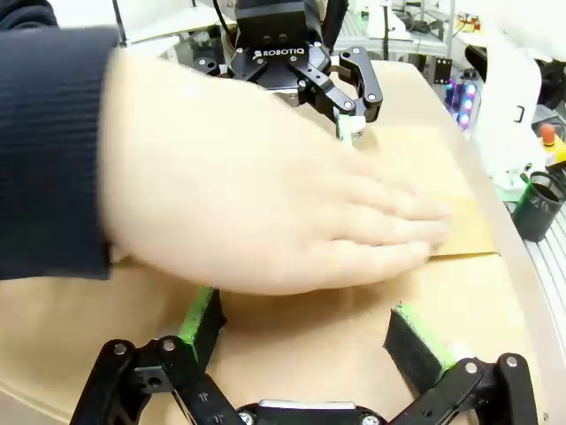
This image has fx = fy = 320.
> checking depth order, point (x=165, y=15) or point (x=398, y=30) nearer the camera? Reply in plain English.
Going with point (x=398, y=30).
> checking depth order, point (x=412, y=369) or point (x=393, y=117) nearer the camera? Reply in plain English.
Going with point (x=412, y=369).
> checking depth order, point (x=178, y=18) or point (x=452, y=142) nearer the camera? Reply in plain English.
Going with point (x=452, y=142).
> Please estimate how far point (x=412, y=369) lies from point (x=178, y=18). Reply in plain English.
roughly 218.2 centimeters
